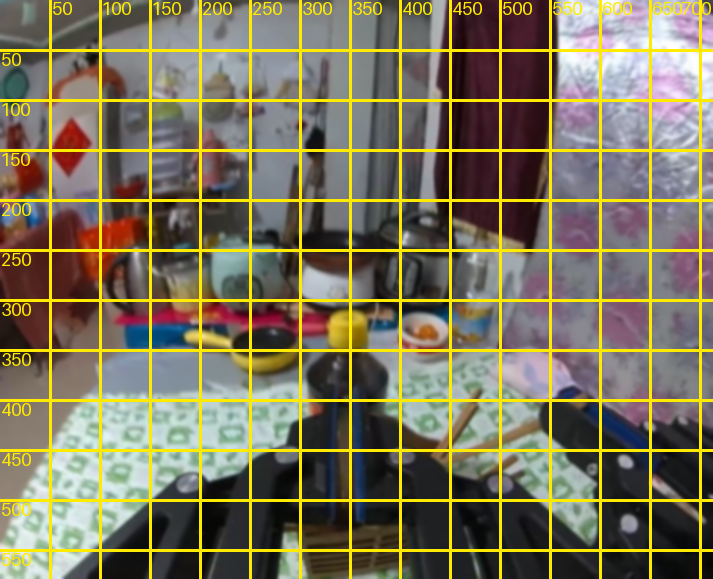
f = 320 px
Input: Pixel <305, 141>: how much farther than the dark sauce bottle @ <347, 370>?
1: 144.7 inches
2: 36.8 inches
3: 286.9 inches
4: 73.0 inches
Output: 4: 73.0 inches
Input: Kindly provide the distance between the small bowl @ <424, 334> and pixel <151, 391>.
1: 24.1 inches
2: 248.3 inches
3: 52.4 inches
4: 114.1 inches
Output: 1: 24.1 inches
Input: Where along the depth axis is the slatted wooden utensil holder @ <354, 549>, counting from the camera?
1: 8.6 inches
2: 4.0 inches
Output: 1: 8.6 inches
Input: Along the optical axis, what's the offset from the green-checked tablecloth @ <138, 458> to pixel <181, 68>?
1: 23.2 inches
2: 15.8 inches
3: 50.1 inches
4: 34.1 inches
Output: 3: 50.1 inches
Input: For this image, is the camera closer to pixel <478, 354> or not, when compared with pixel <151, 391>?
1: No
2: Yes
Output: 1: No
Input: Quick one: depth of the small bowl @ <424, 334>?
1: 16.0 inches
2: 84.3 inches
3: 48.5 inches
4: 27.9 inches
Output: 4: 27.9 inches
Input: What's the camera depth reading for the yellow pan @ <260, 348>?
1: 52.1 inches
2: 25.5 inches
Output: 2: 25.5 inches
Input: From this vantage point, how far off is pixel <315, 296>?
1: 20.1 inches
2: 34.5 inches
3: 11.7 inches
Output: 2: 34.5 inches
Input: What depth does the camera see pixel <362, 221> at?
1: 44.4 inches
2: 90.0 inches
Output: 2: 90.0 inches
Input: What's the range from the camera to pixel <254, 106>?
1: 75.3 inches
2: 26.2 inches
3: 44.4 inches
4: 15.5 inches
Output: 1: 75.3 inches
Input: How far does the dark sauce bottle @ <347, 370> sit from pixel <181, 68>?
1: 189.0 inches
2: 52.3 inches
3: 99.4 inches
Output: 3: 99.4 inches
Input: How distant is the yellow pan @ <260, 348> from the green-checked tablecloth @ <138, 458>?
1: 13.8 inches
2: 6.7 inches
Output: 1: 13.8 inches
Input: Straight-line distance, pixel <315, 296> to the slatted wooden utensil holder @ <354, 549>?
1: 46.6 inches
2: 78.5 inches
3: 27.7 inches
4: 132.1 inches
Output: 3: 27.7 inches
